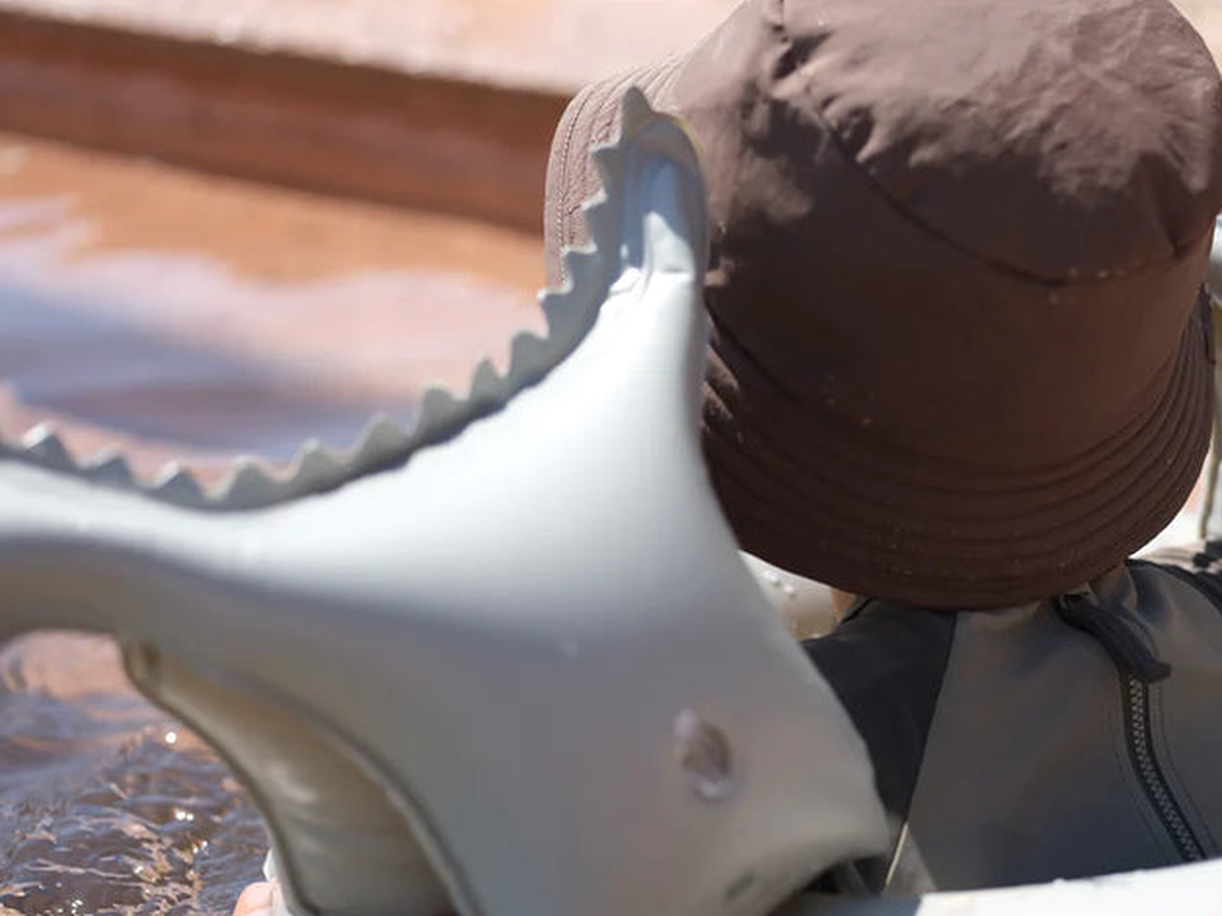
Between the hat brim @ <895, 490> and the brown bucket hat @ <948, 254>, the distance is three inches.
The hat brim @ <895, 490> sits forty inches from the camera.
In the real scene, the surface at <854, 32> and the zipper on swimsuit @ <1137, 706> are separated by nine inches, point to point.
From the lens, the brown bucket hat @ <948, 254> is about thirty-nine inches away.
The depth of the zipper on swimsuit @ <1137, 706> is forty-two inches.
